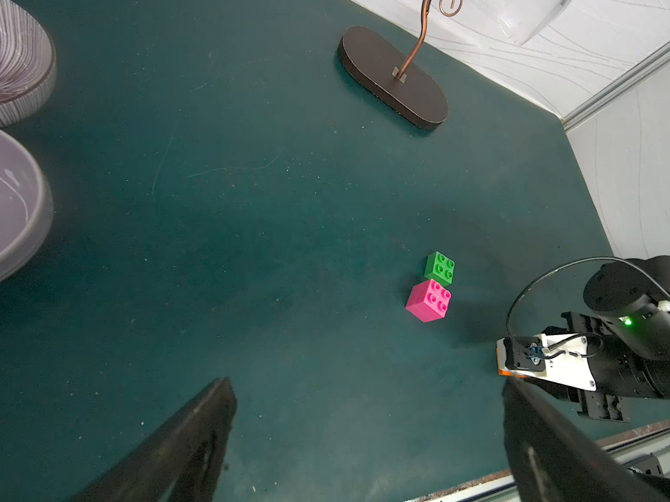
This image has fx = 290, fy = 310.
- Suppose the green brick @ (439, 268) gets nudged to the left in the picture; would it end up more centred?
[1] no
[2] yes
- [2] yes
- Swinging the camera right or left would put the green brick @ (439, 268) farther from the centre of view. Which is it?
[1] right
[2] left
- [2] left
